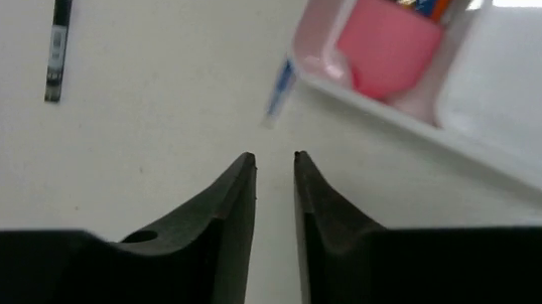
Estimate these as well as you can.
Were the pink cap @ (389, 42) moved across to the gripper's other side, would it appear right of the gripper in the image?
a) no
b) yes
a
Taking max over x of the image's centre point and the pink cap @ (389, 42), which would be picked, the object or the centre?
a) the centre
b) the object
b
